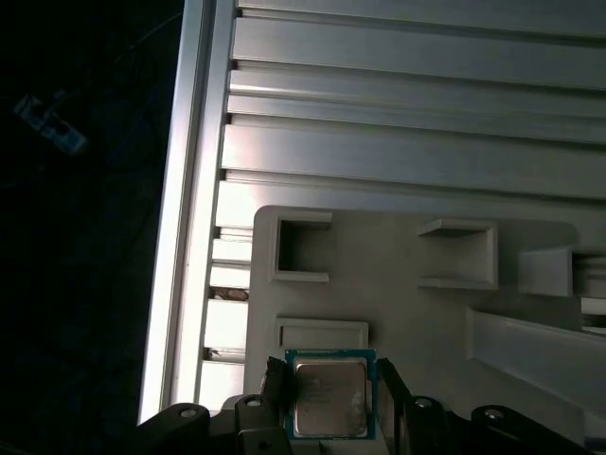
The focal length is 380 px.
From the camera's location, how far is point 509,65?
0.870ft

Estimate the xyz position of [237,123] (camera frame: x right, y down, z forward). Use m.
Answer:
(-0.045, -0.077, 0.262)

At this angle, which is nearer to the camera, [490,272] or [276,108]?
[490,272]

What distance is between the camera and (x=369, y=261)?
0.243 meters

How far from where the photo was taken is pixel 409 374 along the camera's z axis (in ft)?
0.779

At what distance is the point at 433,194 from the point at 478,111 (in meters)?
0.069

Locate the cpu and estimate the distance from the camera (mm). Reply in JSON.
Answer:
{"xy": [329, 397], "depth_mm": 150}

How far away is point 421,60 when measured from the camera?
0.265m

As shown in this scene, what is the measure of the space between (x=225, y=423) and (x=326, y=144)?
7.63 inches

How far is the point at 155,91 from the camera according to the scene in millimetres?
1124

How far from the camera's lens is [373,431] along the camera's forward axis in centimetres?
15.0

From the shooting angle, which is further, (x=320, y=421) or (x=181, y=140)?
(x=181, y=140)

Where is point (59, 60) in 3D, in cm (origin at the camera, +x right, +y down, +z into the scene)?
(-73.9, -53.3, 113.3)

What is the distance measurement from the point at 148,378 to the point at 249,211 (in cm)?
12.6

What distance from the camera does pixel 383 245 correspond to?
0.244 meters

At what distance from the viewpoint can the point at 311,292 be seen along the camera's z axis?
241mm

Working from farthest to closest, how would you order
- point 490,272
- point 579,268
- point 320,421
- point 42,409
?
1. point 42,409
2. point 579,268
3. point 490,272
4. point 320,421

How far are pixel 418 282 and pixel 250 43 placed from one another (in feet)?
0.661
